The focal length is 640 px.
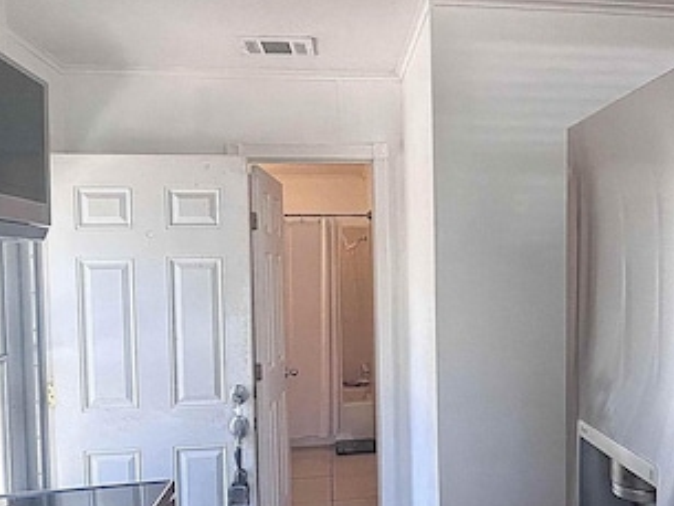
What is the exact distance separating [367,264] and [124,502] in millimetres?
3838

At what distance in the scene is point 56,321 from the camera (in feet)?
9.54

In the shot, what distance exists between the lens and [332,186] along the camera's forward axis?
543 cm

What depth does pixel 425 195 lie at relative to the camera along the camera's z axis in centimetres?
234

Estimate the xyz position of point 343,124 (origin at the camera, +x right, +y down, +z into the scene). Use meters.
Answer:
(0.05, -0.60, 3.11)

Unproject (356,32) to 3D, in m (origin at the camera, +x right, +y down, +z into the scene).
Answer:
(0.10, -0.86, 2.57)

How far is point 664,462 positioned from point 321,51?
2273mm

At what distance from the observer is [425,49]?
2309mm

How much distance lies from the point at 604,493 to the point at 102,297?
7.41ft

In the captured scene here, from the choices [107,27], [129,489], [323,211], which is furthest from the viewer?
[323,211]

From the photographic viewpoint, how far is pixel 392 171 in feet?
10.1

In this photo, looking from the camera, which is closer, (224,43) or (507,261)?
(507,261)

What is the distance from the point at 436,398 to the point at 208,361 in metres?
1.15

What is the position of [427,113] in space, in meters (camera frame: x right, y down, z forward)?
(0.33, -0.48, 2.25)

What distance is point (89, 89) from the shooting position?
316cm

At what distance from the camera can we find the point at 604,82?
221 cm

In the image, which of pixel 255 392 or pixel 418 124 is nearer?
pixel 418 124

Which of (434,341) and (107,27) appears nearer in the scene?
(434,341)

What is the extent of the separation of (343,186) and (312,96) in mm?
2316

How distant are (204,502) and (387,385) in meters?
0.98

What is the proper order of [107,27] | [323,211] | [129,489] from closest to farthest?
[129,489]
[107,27]
[323,211]

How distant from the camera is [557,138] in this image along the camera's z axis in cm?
220

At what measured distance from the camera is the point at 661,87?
1018mm
